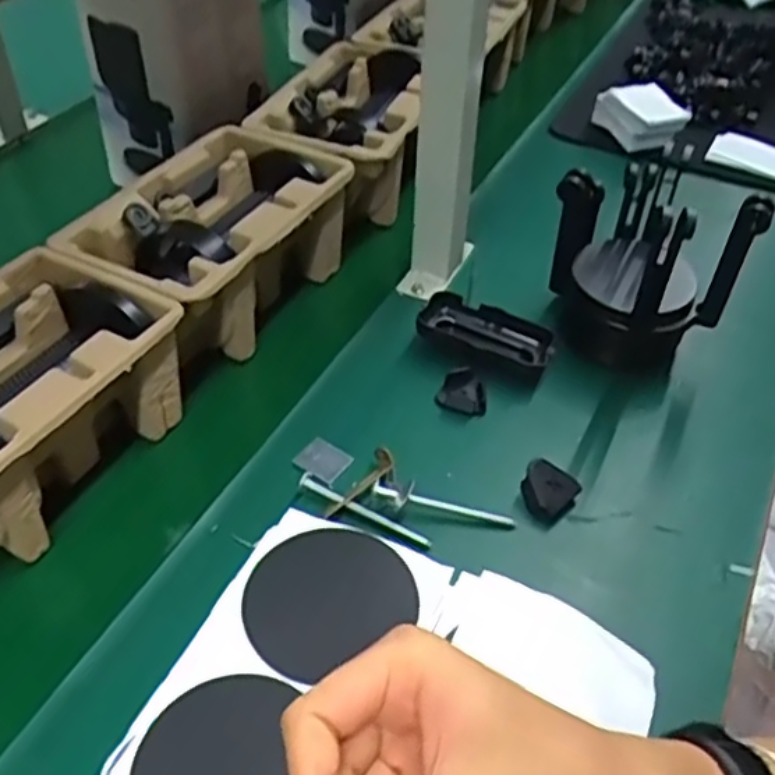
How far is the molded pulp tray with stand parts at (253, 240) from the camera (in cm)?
67.8
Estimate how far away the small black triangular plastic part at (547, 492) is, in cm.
56.1
